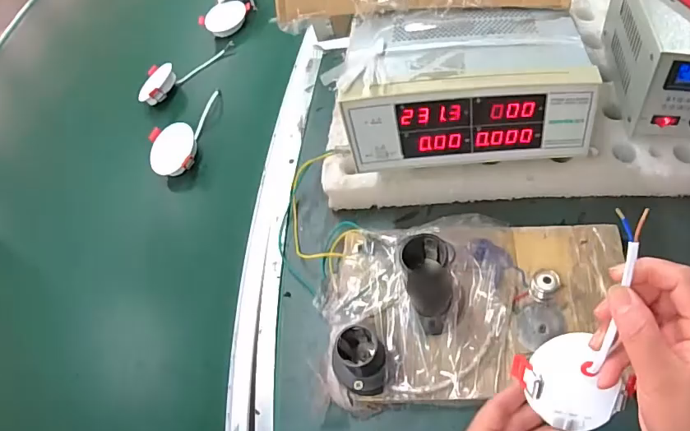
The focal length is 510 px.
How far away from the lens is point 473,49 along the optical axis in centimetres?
40.8

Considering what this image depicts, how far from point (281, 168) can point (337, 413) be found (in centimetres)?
29.2

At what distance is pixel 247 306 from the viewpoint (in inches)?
20.61

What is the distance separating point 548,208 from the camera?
47.7 centimetres

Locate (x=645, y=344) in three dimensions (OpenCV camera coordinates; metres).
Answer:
(0.156, 0.068, 0.226)

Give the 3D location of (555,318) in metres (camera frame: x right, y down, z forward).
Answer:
(0.181, 0.089, 0.403)

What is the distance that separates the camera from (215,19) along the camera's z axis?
833 millimetres

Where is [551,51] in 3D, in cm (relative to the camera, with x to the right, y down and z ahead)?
(16.6, -14.4, 38.9)

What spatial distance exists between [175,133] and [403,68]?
39.1 cm

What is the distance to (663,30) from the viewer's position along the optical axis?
37.2cm

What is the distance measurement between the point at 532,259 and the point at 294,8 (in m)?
0.35

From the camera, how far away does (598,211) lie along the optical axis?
462 millimetres

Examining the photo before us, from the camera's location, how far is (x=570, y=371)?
0.30 metres

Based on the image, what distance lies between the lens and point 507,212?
483mm

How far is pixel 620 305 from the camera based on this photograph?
0.802ft

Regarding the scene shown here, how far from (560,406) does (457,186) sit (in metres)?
0.25
